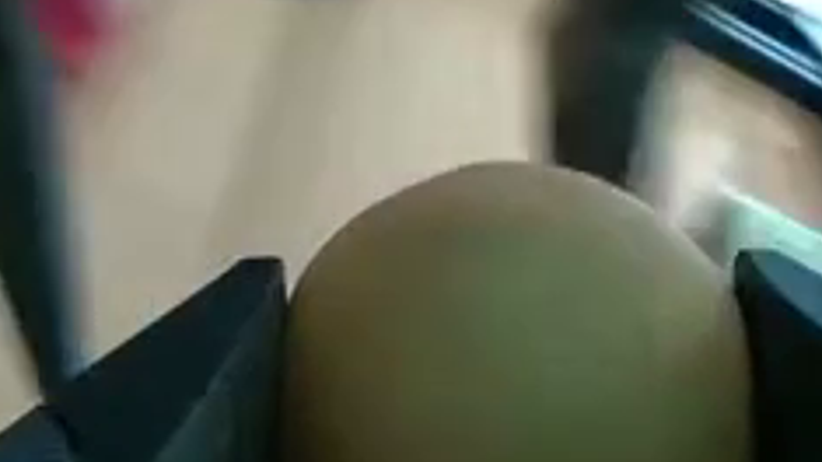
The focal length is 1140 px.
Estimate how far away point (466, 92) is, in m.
0.56
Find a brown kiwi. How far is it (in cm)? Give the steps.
Position in the image: (515, 428)
Endpoints: (286, 425), (754, 450)
Size in the image = √((754 - 286)² + (450 - 425)²) = 469 px
True size ≈ 4.0 cm
Depth = focal length × true size / size in the image = 1140 × 4.0 / 469 = 9.7 cm
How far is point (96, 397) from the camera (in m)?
0.08
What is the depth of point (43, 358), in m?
0.17
